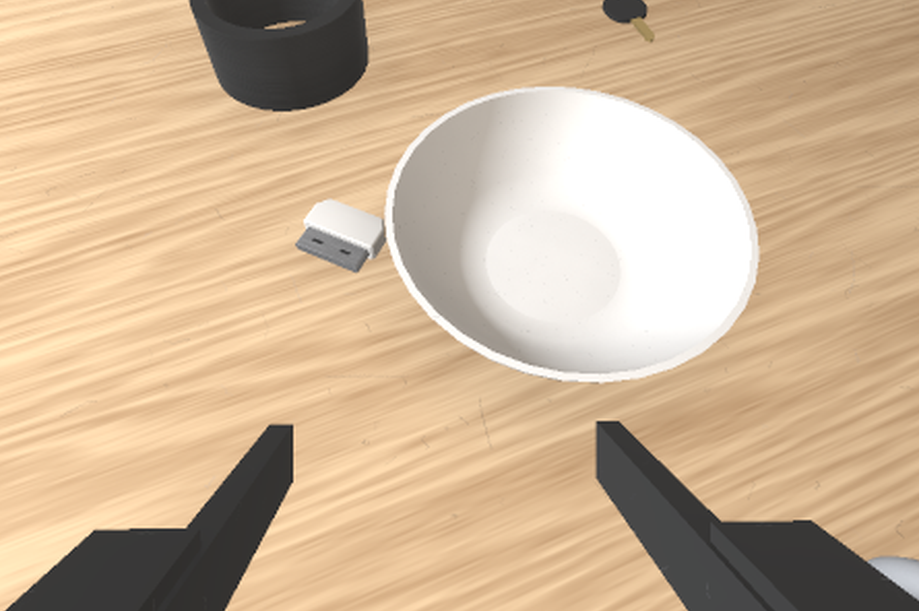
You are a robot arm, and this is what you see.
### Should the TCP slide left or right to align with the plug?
left

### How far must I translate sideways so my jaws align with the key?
right: 12.6 centimetres

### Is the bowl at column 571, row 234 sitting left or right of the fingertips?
right

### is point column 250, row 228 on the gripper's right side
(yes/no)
no

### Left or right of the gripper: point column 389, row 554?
left

